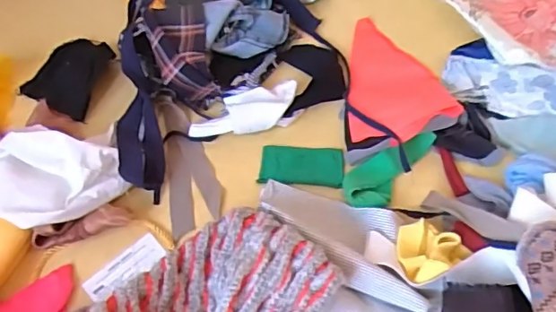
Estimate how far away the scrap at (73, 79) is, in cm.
71.5
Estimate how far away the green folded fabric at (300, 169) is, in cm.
63.9
